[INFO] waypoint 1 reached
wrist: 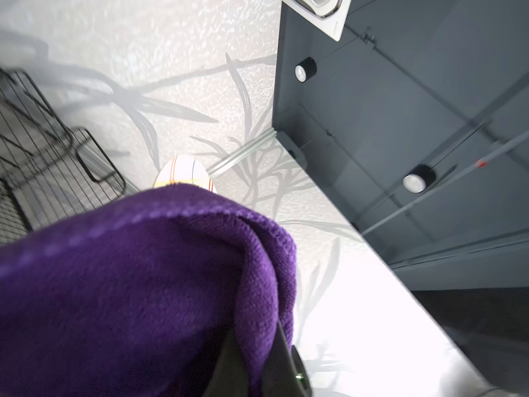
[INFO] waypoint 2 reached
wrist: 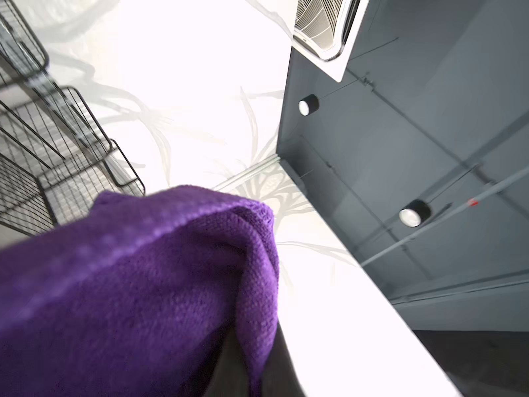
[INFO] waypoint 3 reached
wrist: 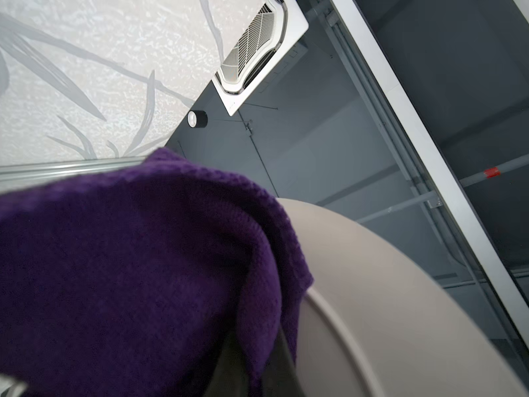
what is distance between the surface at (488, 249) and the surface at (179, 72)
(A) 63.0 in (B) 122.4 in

A

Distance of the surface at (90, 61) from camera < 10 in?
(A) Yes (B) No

B

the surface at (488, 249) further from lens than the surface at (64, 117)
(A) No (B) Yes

B

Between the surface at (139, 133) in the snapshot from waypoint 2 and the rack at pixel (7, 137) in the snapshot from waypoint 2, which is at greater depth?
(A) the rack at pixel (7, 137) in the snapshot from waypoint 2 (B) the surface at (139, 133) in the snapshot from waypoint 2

B

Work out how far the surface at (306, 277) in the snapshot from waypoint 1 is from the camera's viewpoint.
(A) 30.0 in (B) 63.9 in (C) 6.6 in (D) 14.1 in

A

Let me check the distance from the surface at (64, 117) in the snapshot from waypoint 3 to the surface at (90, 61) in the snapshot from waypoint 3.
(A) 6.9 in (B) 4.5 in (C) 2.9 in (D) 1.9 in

A

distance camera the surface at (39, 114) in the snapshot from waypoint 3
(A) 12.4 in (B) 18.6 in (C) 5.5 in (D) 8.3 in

B

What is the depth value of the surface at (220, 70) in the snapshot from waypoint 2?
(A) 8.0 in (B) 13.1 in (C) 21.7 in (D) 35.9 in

C

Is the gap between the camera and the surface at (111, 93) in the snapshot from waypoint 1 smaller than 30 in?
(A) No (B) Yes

B

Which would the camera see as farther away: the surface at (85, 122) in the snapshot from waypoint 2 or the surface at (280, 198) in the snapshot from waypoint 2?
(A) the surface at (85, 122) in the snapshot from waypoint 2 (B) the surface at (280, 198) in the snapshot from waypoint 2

B

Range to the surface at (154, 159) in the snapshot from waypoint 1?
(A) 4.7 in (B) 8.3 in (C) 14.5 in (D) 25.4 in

D

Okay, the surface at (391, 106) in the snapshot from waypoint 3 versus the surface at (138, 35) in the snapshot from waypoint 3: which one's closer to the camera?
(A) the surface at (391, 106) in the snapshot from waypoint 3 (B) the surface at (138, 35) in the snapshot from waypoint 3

B

